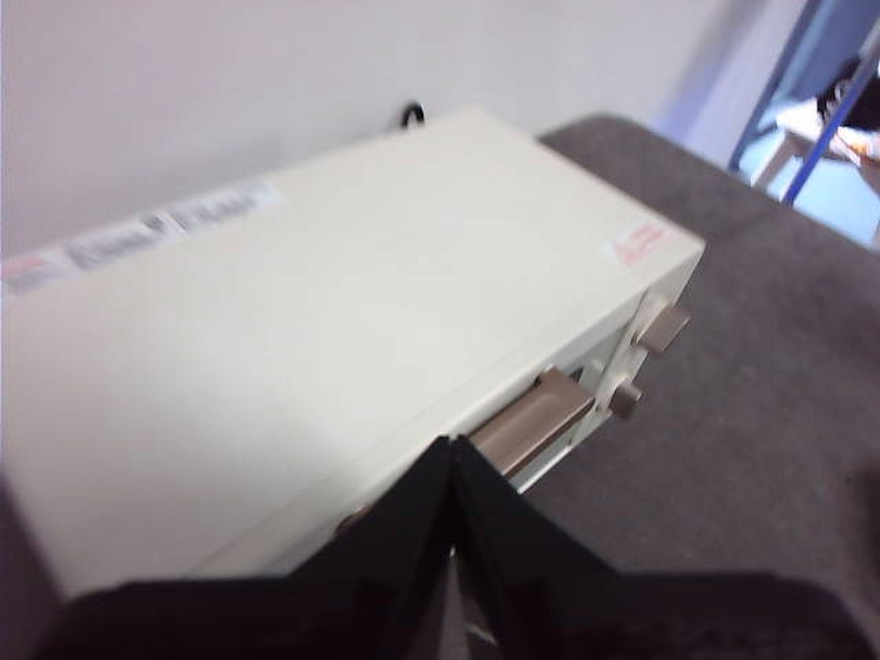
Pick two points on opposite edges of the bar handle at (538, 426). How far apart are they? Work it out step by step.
Actual size ~ 2.5 cm
Edge pixels: (516, 400), (551, 441)
Size in the image = sqrt((551 - 516)**2 + (441 - 400)**2) = 54 px
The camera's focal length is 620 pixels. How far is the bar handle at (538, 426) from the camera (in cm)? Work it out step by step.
Distance = focal length * actual size / size in the image = 620 * 2.5 / 54 = 28.7 cm
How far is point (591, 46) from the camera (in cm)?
84.5
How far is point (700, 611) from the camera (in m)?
0.053
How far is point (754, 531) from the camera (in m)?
0.482
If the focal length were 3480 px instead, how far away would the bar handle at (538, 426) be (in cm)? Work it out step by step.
Distance = focal length * actual size / size in the image = 3480 * 2.5 / 54 = 161.1 cm
